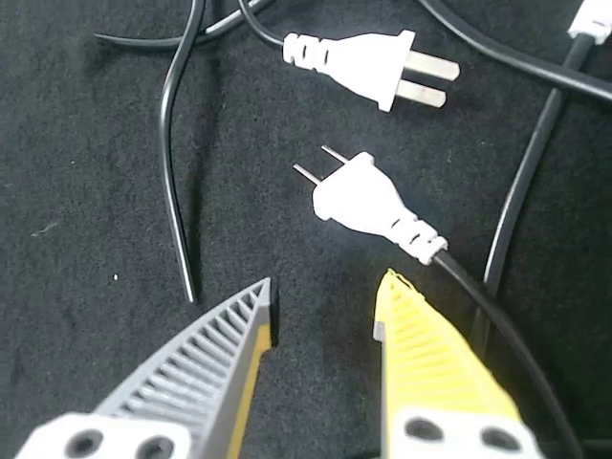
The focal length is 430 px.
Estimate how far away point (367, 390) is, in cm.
13.7
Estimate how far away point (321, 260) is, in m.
0.15
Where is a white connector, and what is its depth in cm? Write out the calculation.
Location: (368, 64)
Opposite edges: (370, 33), (372, 99)
Size in the image = √((372 − 370)² + (99 − 33)²) = 66 px
Real size ≈ 2.0 cm
Depth = focal length × real size / size in the image = 430 × 2.0 / 66 = 13.0 cm
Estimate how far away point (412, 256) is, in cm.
13.8
